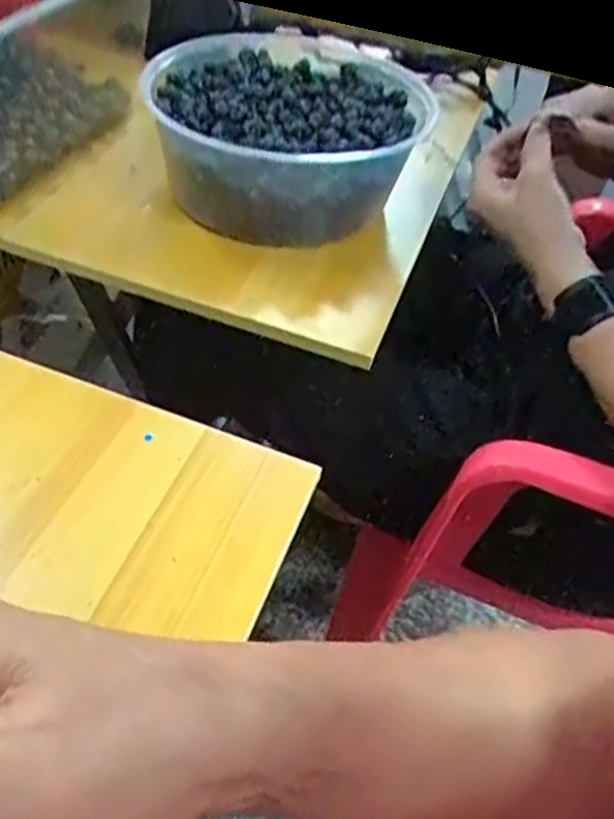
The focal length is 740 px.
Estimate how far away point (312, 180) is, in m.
0.624
